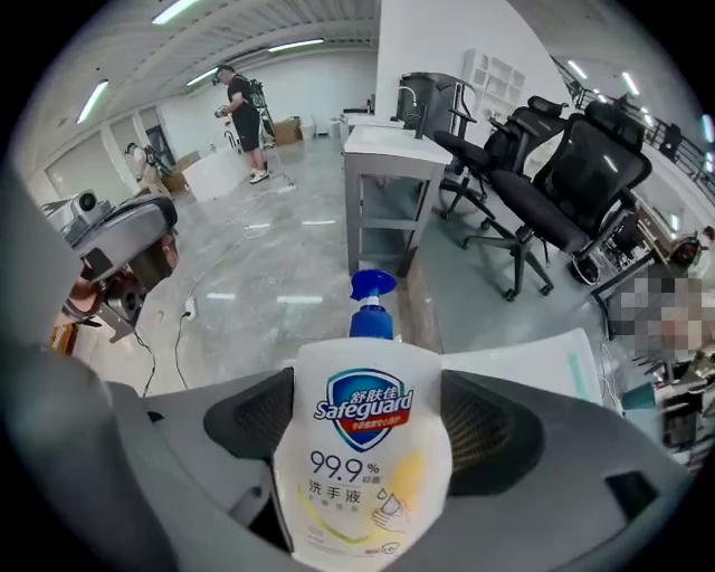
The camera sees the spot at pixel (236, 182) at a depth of 2.1 m.
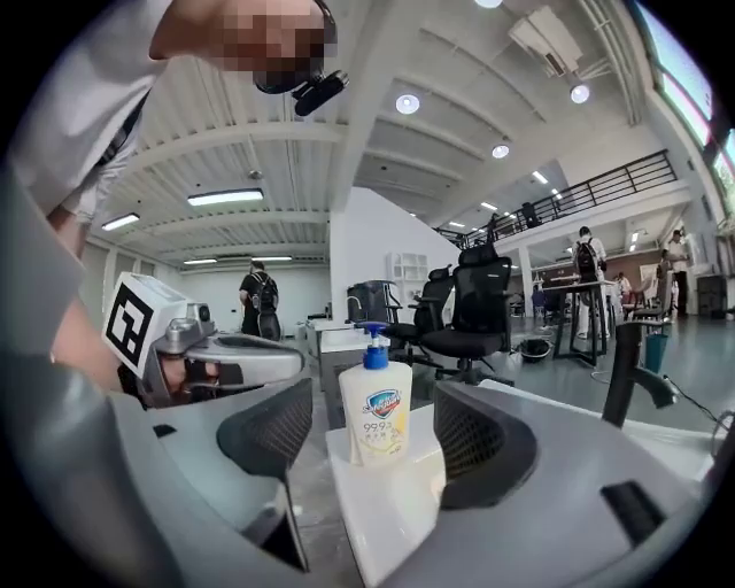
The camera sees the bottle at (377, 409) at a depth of 0.2 m.
